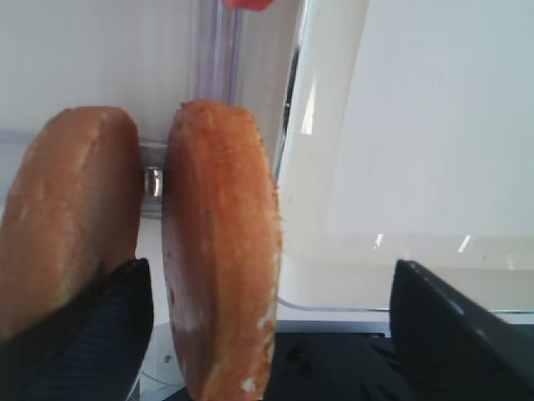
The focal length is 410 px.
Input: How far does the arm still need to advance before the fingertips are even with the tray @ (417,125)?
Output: 7.9 centimeters
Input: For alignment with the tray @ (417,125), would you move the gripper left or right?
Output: right
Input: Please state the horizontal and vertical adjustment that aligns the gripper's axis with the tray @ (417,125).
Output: 6.8 centimeters to the right, 2.6 centimeters up
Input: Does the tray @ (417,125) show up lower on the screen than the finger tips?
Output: no
